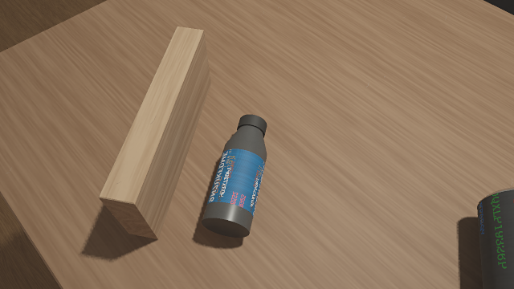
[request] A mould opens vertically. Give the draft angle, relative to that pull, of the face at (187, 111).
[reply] 0 degrees.
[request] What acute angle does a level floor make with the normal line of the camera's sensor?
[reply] 57 degrees.
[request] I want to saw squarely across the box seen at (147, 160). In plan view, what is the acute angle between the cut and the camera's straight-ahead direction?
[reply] 79 degrees.
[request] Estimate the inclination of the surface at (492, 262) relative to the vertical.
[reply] 9 degrees.
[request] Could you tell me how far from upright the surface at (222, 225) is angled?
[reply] 0 degrees.
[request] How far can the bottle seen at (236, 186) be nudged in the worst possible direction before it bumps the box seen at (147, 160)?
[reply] 4.0 centimetres.
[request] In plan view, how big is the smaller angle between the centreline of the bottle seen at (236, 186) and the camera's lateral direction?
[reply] 78 degrees.
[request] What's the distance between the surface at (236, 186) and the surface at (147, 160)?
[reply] 8.1 centimetres.
